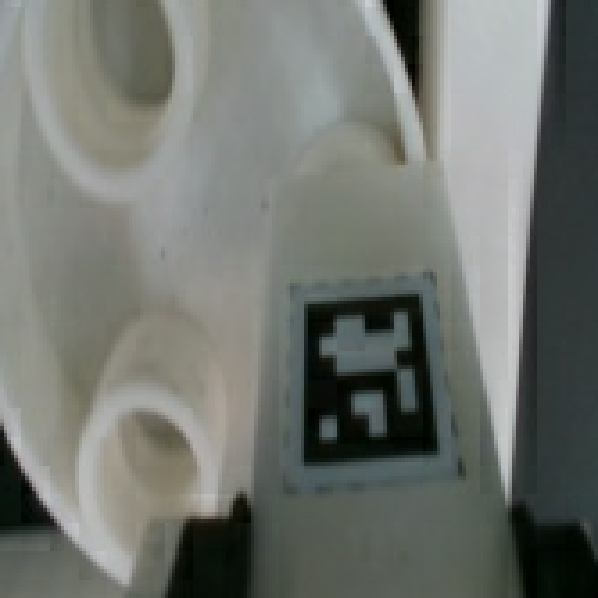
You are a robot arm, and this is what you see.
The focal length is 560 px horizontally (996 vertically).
Operator: So is the surface at (531, 341) further from the camera than 0.07 meters, would you say?
a) Yes b) No
Robot: a) Yes
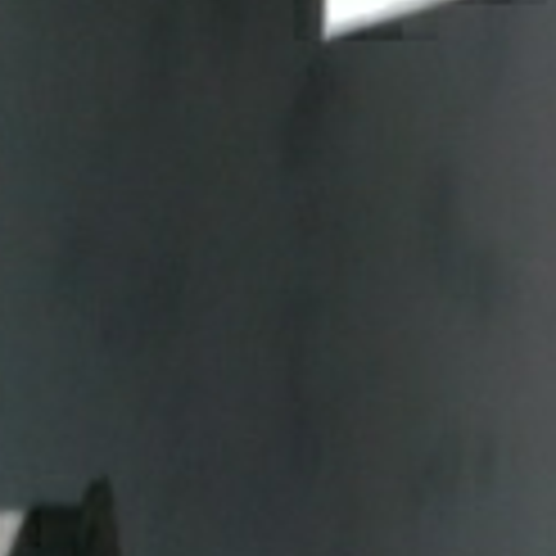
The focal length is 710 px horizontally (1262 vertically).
Operator: So is the surface at (418, 332) further from the camera than 0.07 meters, would you say?
a) No b) Yes
Robot: b) Yes
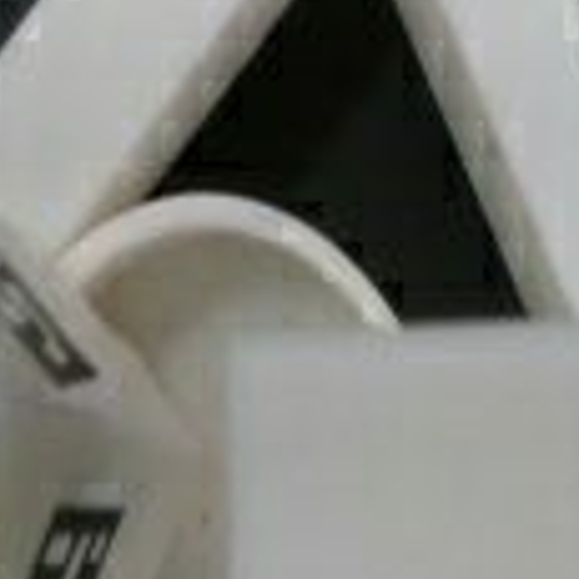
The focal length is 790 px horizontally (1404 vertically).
Operator: So is the surface at (319, 229) further from the camera than 0.3 meters, would you say?
a) No b) Yes
Robot: a) No
